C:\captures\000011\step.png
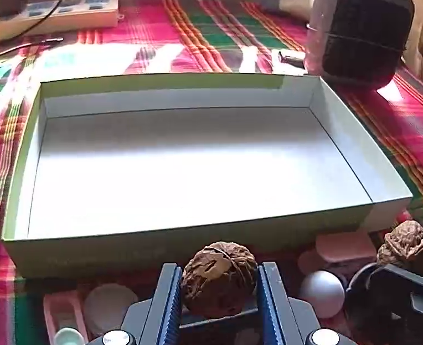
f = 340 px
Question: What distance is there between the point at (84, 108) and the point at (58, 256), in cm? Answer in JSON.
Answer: {"result_cm": 14}

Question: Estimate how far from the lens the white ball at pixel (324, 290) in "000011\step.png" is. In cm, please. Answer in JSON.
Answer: {"result_cm": 16}

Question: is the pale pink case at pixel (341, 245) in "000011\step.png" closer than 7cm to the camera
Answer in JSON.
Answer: {"result": false}

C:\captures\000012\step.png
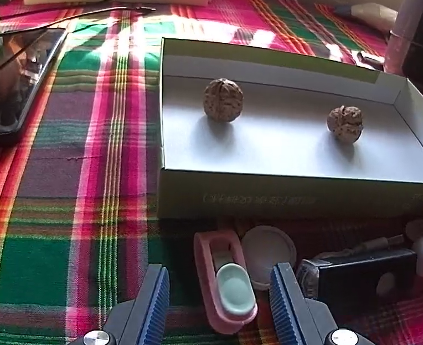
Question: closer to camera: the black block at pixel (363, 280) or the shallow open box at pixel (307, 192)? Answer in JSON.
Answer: {"result": "black block"}

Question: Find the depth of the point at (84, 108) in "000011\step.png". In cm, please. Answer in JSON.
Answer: {"result_cm": 26}

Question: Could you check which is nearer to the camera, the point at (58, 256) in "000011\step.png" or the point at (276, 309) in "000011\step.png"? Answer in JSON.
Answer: {"result": "point at (276, 309) in \"000011\\step.png\""}

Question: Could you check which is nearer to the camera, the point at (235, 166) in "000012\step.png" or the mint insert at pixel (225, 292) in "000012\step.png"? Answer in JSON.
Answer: {"result": "mint insert at pixel (225, 292) in \"000012\\step.png\""}

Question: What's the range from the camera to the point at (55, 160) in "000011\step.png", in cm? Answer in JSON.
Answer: {"result_cm": 22}

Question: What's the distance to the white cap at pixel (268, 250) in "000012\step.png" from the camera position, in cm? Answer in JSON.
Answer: {"result_cm": 16}

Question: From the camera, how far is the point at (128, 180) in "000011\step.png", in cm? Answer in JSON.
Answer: {"result_cm": 22}

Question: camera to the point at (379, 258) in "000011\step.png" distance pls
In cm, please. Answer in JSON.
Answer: {"result_cm": 14}

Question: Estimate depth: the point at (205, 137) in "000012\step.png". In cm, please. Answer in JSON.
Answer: {"result_cm": 22}

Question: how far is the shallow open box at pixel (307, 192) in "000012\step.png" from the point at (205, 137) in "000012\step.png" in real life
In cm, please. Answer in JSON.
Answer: {"result_cm": 8}

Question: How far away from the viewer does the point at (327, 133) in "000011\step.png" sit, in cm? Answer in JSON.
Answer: {"result_cm": 29}

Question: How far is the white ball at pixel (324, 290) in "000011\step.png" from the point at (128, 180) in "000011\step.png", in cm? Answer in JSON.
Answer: {"result_cm": 14}

